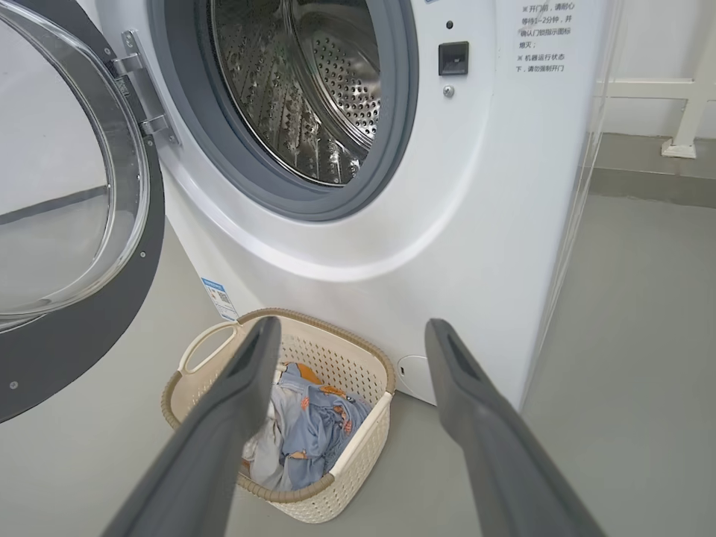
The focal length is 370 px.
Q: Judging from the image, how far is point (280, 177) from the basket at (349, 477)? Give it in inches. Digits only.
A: 14.5
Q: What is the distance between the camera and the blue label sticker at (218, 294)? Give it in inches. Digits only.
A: 26.8
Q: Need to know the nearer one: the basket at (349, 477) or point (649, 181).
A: basket at (349, 477)
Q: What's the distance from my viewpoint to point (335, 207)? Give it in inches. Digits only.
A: 16.4
